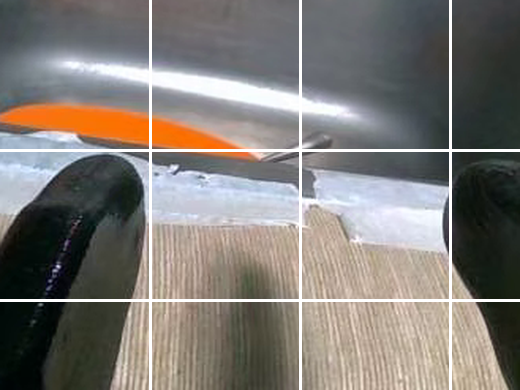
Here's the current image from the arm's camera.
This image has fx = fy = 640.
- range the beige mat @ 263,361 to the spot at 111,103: 43 cm
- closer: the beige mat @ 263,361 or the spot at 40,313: the spot at 40,313
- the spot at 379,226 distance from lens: 20 cm
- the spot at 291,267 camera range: 18 cm
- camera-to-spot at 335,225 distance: 20 cm
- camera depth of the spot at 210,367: 15 cm
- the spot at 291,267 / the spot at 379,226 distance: 4 cm
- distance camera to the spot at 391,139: 60 cm
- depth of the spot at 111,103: 55 cm
